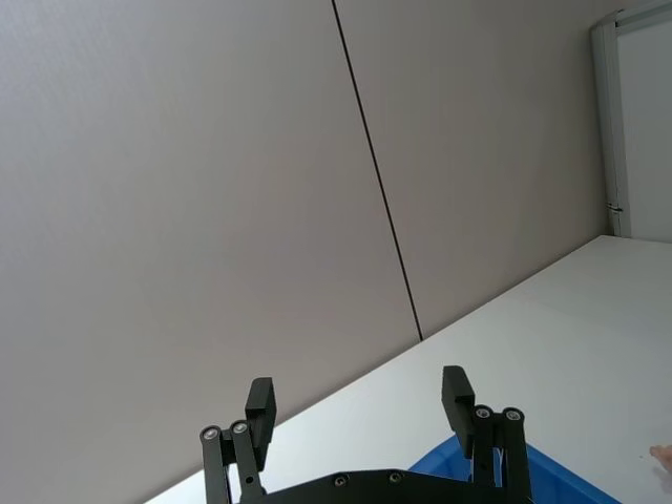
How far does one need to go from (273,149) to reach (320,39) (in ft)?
0.463

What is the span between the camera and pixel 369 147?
0.525m

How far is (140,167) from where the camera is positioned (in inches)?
16.18

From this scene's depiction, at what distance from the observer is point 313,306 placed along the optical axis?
51.9 cm

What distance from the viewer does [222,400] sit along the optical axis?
479mm

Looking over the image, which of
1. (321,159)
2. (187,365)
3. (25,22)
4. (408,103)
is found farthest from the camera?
(408,103)

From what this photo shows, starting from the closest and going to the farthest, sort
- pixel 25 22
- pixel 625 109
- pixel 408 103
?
1. pixel 25 22
2. pixel 408 103
3. pixel 625 109

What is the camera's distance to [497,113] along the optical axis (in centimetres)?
60.8

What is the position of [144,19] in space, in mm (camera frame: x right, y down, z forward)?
(-187, -219, 396)

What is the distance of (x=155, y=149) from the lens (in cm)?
41.5

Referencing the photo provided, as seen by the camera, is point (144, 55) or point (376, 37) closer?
point (144, 55)

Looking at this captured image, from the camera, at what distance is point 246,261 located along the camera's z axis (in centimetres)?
47.2

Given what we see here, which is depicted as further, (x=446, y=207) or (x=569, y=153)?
(x=569, y=153)

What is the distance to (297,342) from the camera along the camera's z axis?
515 mm

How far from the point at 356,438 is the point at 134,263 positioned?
303mm

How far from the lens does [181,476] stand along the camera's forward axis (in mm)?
467

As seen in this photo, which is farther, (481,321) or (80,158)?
(481,321)

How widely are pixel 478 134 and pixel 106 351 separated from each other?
21.47 inches

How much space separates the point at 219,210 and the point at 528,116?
0.488 m

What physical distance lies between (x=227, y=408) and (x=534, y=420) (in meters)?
0.336

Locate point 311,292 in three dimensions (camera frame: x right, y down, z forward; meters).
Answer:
(-0.033, 0.058, 0.515)

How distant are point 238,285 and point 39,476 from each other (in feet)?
0.864

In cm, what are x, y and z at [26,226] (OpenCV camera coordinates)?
(-28.4, -1.8, 37.4)
